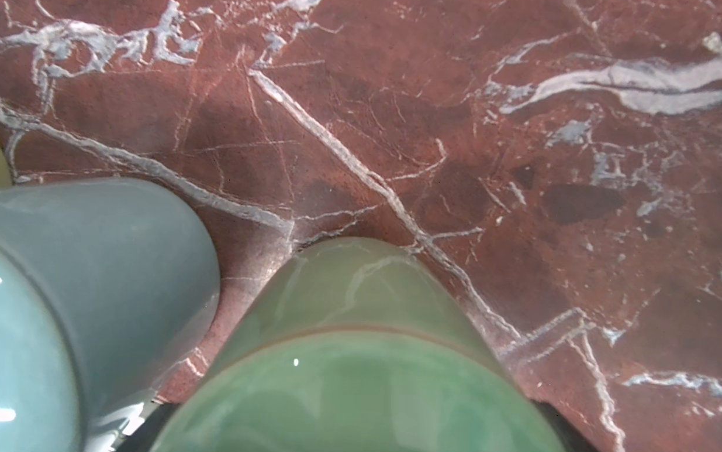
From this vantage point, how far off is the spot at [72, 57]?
around 15.3 cm
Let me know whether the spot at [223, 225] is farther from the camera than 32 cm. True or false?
false
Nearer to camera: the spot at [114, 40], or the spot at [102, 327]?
the spot at [102, 327]
